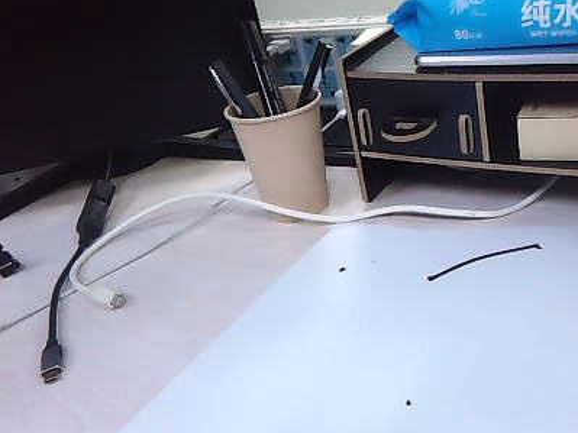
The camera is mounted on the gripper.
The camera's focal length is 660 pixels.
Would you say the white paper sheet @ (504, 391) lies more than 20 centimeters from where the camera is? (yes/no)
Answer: Yes
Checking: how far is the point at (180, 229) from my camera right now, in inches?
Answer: About 22.2 inches
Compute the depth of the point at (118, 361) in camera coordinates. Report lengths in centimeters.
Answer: About 42.0 centimeters
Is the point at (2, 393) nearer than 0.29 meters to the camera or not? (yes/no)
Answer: No
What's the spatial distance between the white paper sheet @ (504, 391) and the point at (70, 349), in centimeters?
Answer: About 27.4 centimeters
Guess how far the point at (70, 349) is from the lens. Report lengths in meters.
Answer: About 0.444 meters
